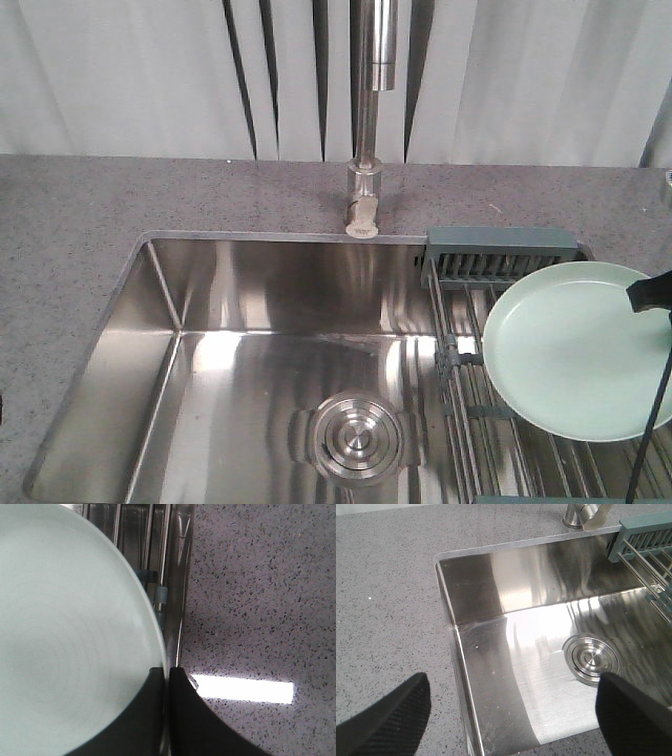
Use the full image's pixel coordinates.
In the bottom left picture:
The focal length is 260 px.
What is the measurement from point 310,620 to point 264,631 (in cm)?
4.1

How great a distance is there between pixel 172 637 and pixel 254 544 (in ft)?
0.336

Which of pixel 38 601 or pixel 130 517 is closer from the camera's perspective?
pixel 38 601

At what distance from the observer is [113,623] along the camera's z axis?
138mm

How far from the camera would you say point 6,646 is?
0.527 ft

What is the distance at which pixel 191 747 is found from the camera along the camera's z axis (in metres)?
0.060

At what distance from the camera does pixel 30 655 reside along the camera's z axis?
155mm

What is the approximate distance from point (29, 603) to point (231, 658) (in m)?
0.155

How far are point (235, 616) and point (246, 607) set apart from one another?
0.012 metres

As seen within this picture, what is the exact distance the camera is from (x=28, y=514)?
0.139 m

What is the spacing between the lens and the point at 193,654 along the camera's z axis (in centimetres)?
21.6

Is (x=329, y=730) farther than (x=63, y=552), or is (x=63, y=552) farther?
(x=329, y=730)

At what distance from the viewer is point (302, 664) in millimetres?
222

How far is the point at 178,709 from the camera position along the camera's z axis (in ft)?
0.270

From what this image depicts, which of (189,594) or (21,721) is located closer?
(21,721)

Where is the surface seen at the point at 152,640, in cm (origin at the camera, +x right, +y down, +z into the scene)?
(-0.8, 1.0, 13.2)

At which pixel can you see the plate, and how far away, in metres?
[63, 640], 0.147 metres

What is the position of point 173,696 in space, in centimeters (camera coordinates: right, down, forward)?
(0.2, 2.7, 9.3)
